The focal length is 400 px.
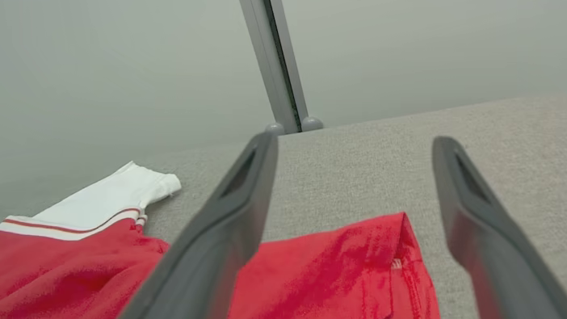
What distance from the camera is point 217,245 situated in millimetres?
79

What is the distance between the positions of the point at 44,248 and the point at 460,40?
1.981 feet

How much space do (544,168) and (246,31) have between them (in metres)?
0.52

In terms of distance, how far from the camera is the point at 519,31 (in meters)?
0.58

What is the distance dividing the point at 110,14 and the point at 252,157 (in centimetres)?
68.7

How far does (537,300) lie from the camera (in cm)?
5.8

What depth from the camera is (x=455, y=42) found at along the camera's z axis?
60.9cm

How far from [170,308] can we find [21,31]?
0.81 meters

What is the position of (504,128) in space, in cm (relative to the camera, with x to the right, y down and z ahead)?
(20.9, -2.8, 34.3)

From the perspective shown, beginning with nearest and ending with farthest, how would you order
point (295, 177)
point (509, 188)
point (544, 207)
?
point (544, 207), point (509, 188), point (295, 177)

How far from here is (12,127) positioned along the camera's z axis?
2.730ft

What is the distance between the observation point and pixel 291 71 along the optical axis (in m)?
0.69

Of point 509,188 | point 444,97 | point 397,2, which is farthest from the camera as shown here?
point 444,97

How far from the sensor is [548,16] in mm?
557

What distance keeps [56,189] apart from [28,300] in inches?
9.09

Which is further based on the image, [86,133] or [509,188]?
[86,133]

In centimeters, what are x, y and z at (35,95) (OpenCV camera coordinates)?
(-44.1, -11.8, 78.8)

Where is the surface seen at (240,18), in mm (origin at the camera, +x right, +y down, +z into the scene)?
(-70, -231, 653)

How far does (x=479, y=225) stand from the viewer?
0.07m

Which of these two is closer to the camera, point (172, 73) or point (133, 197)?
point (133, 197)

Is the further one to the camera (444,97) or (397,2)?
(444,97)

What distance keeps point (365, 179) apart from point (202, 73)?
1.549 ft

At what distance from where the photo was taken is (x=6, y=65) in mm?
761
